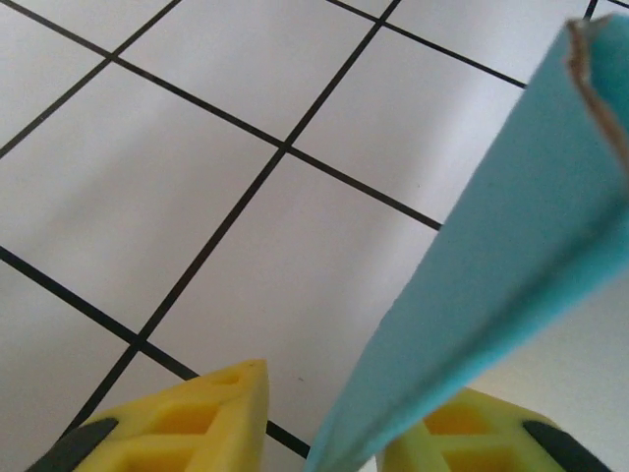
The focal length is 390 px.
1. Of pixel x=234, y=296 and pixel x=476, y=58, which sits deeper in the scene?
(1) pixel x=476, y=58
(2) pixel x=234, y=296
1
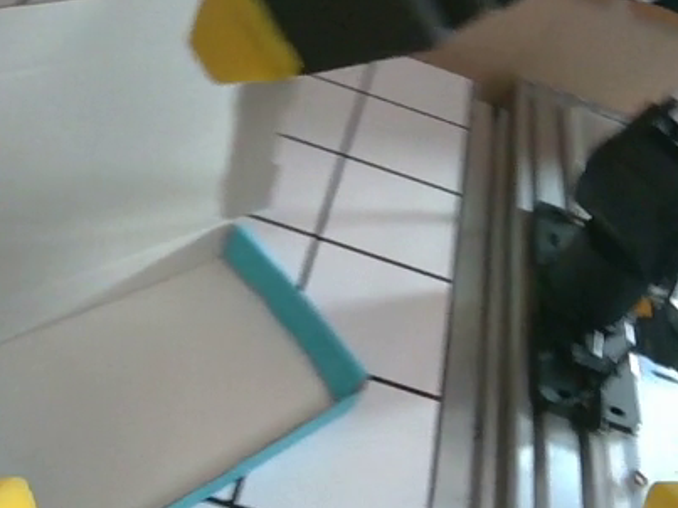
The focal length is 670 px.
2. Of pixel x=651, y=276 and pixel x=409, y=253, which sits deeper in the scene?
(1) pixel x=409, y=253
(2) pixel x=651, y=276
1
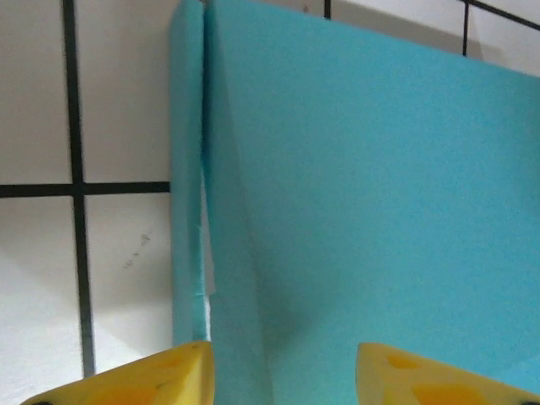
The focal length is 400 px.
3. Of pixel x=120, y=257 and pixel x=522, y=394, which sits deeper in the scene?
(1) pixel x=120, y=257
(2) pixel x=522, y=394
1
